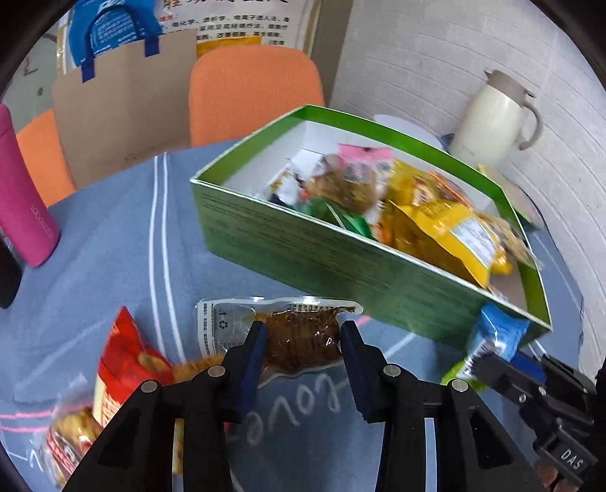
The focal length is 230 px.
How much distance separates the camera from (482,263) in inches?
4.49

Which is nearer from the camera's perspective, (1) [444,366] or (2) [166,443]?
(2) [166,443]

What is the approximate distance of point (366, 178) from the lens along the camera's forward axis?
6.05 inches

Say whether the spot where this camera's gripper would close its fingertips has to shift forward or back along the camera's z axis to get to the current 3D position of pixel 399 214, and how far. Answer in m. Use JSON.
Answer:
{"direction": "forward", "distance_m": 0.032}

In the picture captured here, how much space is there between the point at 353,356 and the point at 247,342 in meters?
0.05

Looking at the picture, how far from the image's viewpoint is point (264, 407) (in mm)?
119

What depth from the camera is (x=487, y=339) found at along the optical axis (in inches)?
3.82

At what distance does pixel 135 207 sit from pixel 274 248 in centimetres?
18.1

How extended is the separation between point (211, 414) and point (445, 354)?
0.565 ft

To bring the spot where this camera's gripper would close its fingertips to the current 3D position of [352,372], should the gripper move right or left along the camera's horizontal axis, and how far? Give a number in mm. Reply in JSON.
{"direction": "right", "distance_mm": 21}

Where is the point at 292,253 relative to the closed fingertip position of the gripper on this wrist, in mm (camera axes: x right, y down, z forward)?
(-7, -42, 9)

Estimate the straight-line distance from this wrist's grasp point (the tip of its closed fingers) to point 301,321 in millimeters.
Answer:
9

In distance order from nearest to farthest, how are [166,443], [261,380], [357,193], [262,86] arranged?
[166,443], [261,380], [357,193], [262,86]

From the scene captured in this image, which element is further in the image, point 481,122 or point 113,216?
point 481,122

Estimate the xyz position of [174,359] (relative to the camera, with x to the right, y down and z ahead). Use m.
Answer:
(-0.084, 0.060, 0.126)

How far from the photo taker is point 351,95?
29.39 inches

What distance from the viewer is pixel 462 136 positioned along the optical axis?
357mm

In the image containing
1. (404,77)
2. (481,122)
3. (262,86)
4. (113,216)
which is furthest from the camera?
(404,77)

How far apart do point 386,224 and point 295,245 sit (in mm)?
88

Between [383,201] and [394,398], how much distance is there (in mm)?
160

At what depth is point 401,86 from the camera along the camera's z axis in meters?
0.54

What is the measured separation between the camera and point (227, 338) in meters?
0.13

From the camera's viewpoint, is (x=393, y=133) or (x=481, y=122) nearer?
(x=393, y=133)

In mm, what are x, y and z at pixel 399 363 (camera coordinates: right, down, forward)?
(67, 69, 146)

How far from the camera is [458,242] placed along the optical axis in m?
0.13

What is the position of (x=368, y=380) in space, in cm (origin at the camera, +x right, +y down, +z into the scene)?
(2.3, 4.1, 7.4)

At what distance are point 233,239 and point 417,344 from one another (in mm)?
154
